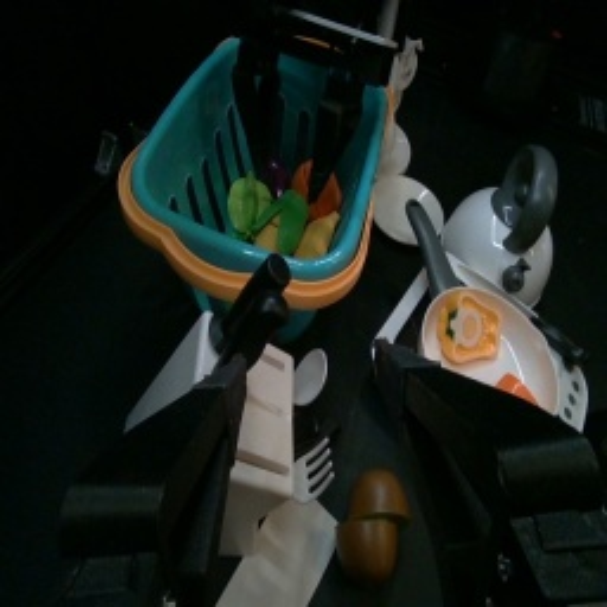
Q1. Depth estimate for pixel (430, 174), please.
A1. Estimated at 0.503 meters.

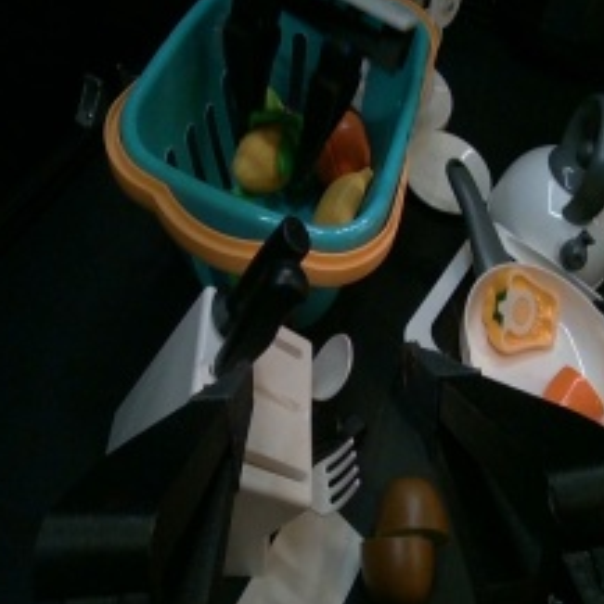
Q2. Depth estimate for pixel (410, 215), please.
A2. Estimated at 0.416 meters.

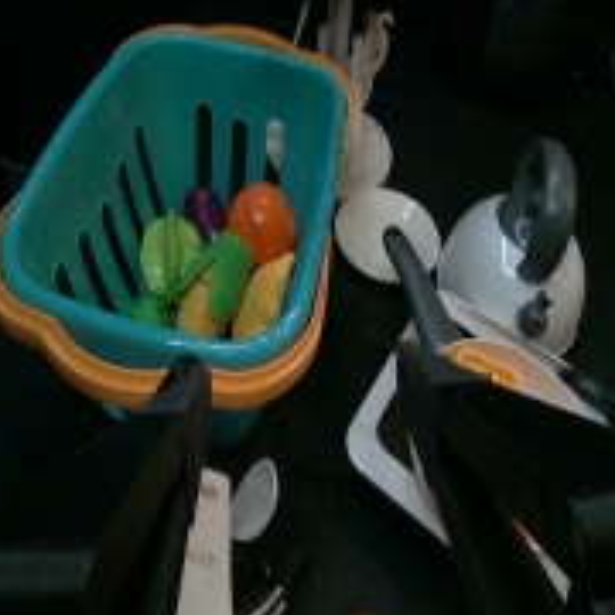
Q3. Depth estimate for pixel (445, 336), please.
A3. Estimated at 0.353 meters.

